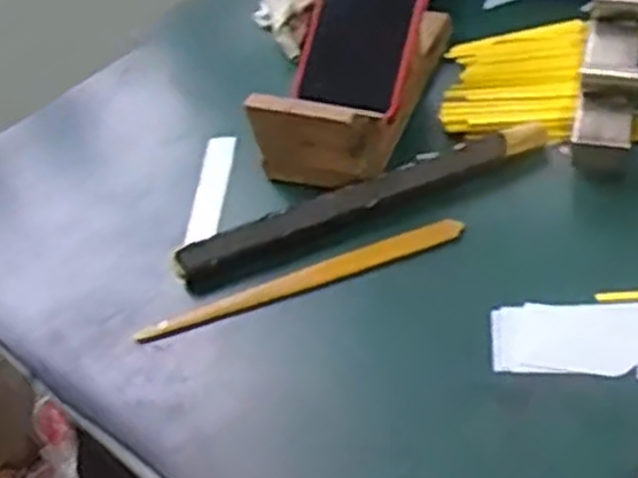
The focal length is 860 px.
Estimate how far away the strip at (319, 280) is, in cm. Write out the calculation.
Edge pixels: (134, 336), (465, 225)
True span ≈ 22.4 cm
Span in pixels = √((465 − 134)² + (336 − 225)²) = 349 px
Distance = focal length × true span / span in pixels = 860 × 22.4 / 349 = 55.2 cm
